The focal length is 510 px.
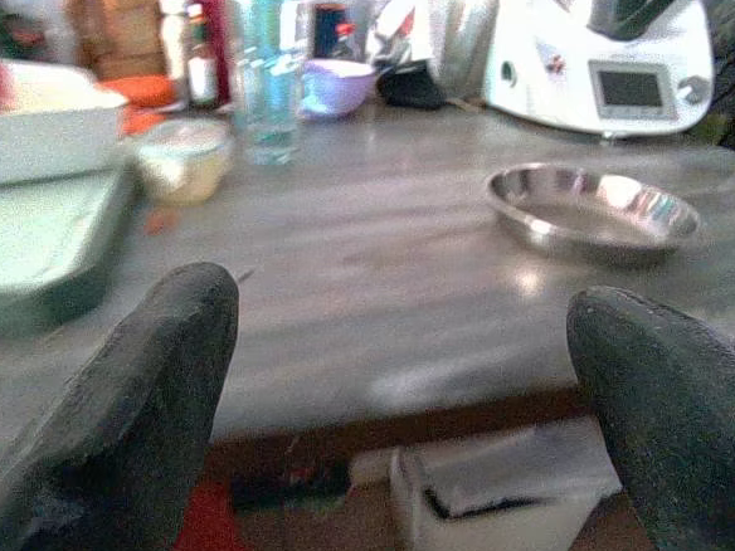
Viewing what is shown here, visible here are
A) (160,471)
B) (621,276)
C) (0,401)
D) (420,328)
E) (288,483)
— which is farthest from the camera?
(288,483)

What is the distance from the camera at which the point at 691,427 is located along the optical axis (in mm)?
65

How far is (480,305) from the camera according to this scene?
0.29 metres

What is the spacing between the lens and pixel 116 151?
38.5cm

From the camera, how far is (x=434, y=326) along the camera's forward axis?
27.2cm

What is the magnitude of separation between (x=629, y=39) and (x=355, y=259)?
58.8cm

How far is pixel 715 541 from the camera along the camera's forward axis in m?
0.06

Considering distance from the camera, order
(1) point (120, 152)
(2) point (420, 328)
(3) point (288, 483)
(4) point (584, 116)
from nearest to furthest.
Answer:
(2) point (420, 328), (1) point (120, 152), (4) point (584, 116), (3) point (288, 483)

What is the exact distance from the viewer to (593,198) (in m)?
0.41

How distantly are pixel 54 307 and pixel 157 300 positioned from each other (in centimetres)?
20.7

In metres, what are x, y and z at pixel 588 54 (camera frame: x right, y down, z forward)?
(0.291, -0.291, 0.658)

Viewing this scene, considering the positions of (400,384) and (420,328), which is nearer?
(400,384)

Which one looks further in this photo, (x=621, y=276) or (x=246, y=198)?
(x=246, y=198)

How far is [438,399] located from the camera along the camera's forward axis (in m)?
0.24

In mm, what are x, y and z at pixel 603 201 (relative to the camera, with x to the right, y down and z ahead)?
(193, -60, 411)

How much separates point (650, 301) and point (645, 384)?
0.02 metres

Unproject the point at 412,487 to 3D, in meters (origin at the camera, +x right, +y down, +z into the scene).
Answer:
(0.065, 0.305, 0.737)

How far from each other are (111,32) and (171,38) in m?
0.07

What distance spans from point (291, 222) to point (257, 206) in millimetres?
41

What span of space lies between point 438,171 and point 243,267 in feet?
0.84

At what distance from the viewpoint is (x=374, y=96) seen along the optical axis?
79.0 cm

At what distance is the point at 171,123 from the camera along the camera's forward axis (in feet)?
1.42
